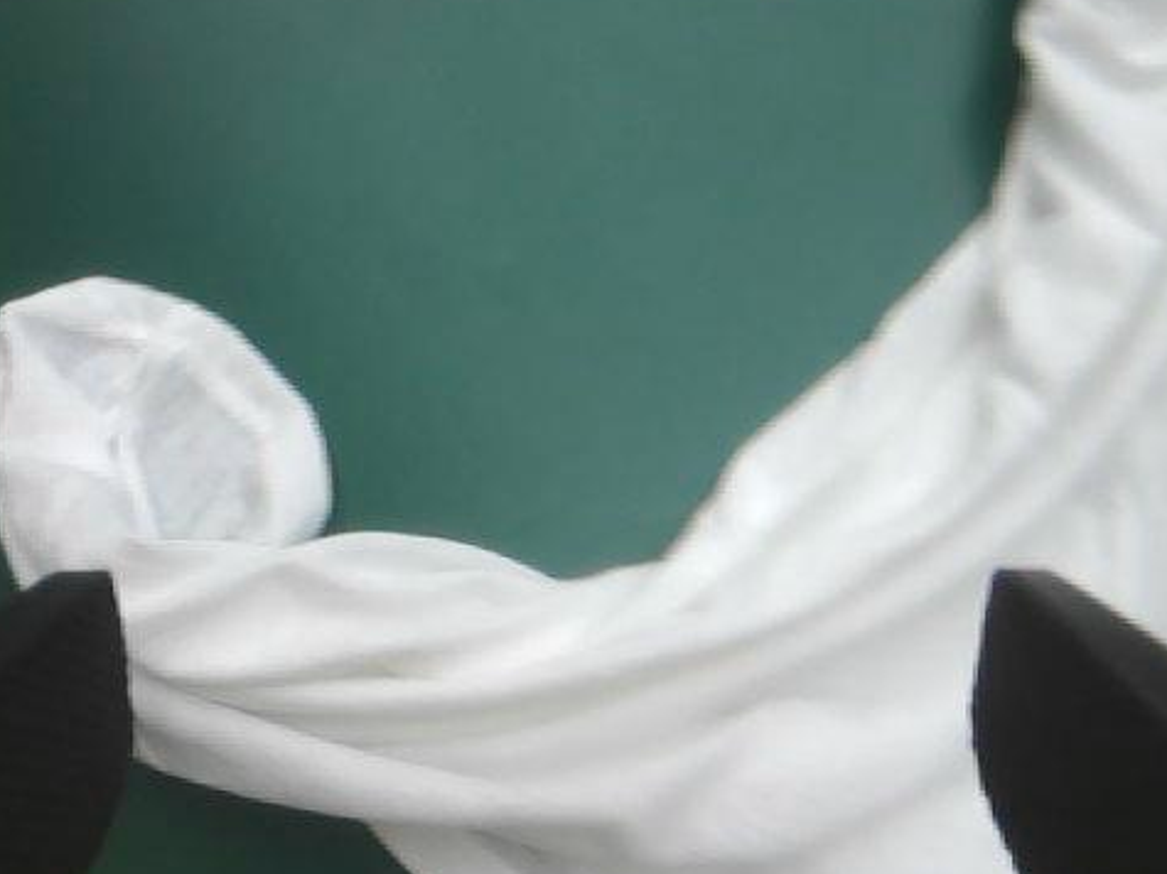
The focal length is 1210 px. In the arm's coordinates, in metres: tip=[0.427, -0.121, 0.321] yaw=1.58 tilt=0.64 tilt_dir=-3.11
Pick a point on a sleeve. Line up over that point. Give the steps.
Sleeve: pixel (156, 435)
Going straight down, the gripper lands at: (575, 669)
Gap right in the image ≈ -0.119 m
Gap up in the image ≈ 0.069 m
Image right, in the arm's axes = (cos(yaw), sin(yaw)) = (cos(1.58), sin(1.58)) = (-0.009, 1.000)
Image up, in the arm's axes = (-sin(yaw), cos(yaw)) = (-1.000, -0.009)
Move = gap right * image right + gap up * image up = -0.119 * (-0.009, 1.000) + 0.069 * (-1.000, -0.009) = (-0.068, -0.120) m
New position = tip + move = (0.427, -0.121) + (-0.068, -0.120) = (0.359, -0.241) m
Length of the move = sqrt((-0.068)^2 + (-0.120)^2) = 0.138 m
Already lined up (within 0.02 m)? 0.138 >= 0.02, so no
